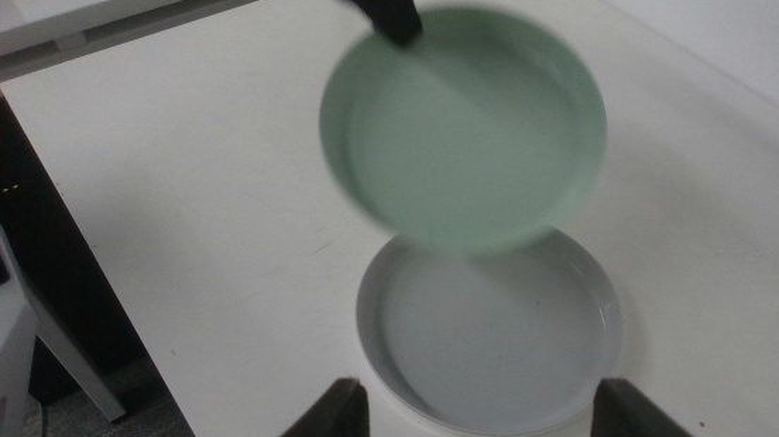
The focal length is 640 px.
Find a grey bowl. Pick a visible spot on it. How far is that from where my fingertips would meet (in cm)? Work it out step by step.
Where the fingertips would meet: pixel (487, 419), depth ≈ 11.9 cm
Grey bowl: pixel (487, 343), depth ≈ 44.7 cm
Ahead = object depth - fingertip depth = 44.7 - 11.9 = 32.8 cm
Right of the fingertips ≈ 1.8 cm
Down from the fingertips ≈ 3.4 cm
Straight-line distance = sqrt(ahead^2 + right^2 + down^2) = sqrt(32.8^2 + 1.8^2 + 3.4^2) = 33.0 cm
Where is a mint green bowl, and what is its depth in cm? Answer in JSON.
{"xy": [466, 131], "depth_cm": 43.5}
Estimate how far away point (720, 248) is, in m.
0.51
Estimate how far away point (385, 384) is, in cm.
40.8
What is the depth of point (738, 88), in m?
0.63
